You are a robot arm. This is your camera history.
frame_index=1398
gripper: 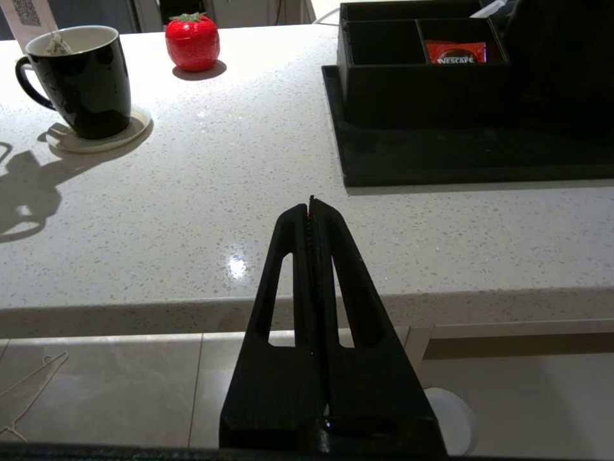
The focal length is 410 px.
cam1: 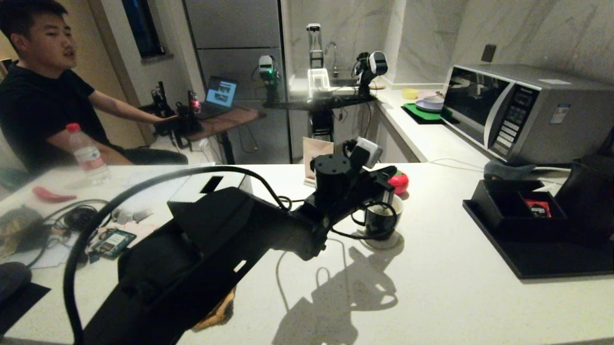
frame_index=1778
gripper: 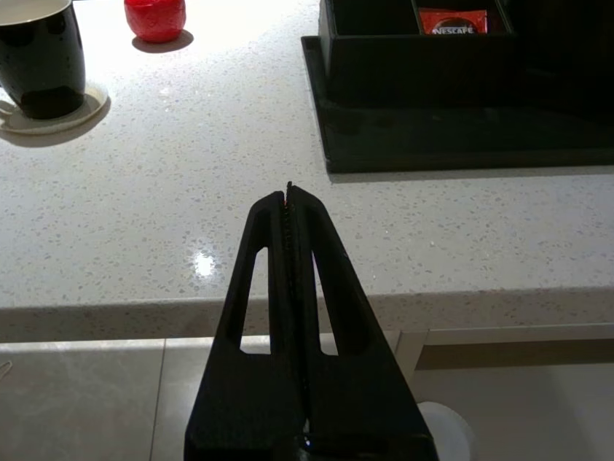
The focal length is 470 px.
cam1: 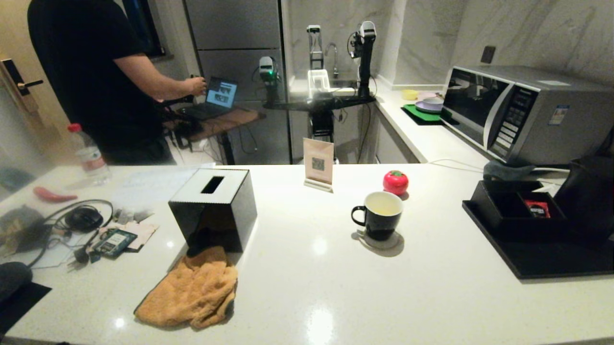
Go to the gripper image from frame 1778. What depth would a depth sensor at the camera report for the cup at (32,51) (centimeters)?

36.8 cm, roughly.

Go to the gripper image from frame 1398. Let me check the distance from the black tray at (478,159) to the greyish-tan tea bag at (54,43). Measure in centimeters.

44.2 cm or so.

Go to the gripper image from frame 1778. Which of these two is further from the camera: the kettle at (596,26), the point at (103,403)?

I'd go with the point at (103,403).

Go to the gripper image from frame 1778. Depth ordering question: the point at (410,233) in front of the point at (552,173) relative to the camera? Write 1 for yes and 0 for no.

1

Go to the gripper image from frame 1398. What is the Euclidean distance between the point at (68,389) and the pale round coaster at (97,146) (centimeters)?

approx 95.2 cm

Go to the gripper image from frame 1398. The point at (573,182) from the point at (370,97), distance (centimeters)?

The distance is about 19.6 cm.

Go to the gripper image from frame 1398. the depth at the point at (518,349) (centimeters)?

Looks like 117.7 cm.

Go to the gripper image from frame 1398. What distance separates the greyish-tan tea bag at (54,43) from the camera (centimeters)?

Estimated at 41.1 cm.

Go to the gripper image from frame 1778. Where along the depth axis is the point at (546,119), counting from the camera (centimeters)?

Close to 41.7 cm.

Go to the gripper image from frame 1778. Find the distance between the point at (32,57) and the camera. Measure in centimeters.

Looks like 37.2 cm.

